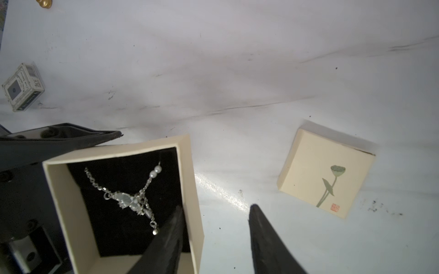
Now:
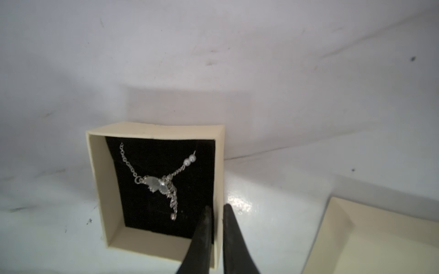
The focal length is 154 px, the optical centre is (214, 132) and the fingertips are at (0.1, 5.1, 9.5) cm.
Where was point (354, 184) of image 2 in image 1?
[311, 124]
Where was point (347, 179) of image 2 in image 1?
[307, 120]
